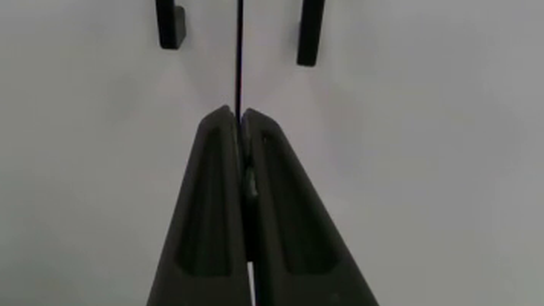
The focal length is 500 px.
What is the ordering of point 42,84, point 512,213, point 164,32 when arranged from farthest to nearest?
point 512,213 → point 42,84 → point 164,32

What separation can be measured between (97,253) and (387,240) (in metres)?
0.26

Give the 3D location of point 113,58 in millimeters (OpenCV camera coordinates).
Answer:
(-103, -61, 311)

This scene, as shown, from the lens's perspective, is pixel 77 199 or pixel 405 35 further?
pixel 77 199

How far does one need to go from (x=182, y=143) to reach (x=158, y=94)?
45 millimetres

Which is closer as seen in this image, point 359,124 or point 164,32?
point 164,32

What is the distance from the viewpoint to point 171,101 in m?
0.33

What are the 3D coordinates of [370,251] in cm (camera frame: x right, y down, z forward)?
(7.8, 8.1, 42.4)

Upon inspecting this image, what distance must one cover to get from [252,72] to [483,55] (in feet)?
0.44

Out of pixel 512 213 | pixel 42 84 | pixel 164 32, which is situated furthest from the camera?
pixel 512 213

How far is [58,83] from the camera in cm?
32.6

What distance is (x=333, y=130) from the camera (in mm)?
343

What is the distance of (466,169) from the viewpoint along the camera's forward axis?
0.36 m

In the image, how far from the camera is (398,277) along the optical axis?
44.5 cm

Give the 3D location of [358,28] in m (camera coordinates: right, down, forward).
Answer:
(0.048, -0.071, 0.292)

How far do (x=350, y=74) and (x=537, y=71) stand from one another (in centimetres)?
10.4

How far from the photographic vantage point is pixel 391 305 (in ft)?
1.54

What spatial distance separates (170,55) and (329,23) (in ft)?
0.33

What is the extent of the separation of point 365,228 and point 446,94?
133 millimetres

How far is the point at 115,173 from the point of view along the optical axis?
0.38 meters

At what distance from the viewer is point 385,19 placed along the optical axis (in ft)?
0.94

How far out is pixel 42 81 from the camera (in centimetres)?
32.7

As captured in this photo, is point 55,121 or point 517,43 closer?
point 517,43
